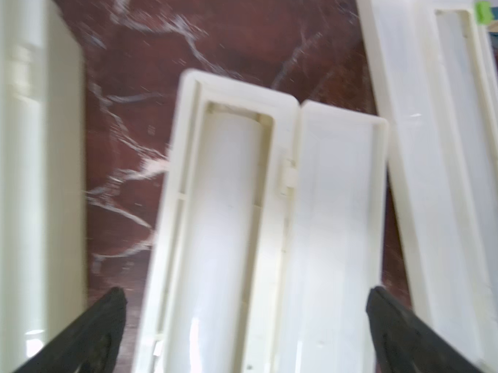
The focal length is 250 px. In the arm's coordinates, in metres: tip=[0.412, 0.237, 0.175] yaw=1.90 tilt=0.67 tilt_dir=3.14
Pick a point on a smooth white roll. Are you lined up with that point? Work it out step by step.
Smooth white roll: pixel (216, 234)
Spot straight below the gripper: (217, 255)
Gap right in the picture ≈ -0.002 m
Gap up in the picture ≈ 0.013 m
Picture right, in the arm's axes = (cos(yaw), sin(yaw)) = (cos(1.90), sin(1.90)) = (-0.323, 0.946)
Picture up, in the arm's axes = (-sin(yaw), cos(yaw)) = (-0.946, -0.323)
Move = gap right × picture right + gap up × picture up = -0.002 × (-0.323, 0.946) + 0.013 × (-0.946, -0.323) = (-0.012, -0.006) m
Goal = tip + move = (0.412, 0.237) + (-0.012, -0.006) = (0.400, 0.231) m
Distance to move = √((-0.012)² + (-0.006)²) = 0.013 m
Lined up (within 0.02 m)? 0.013 < 0.02, so yes
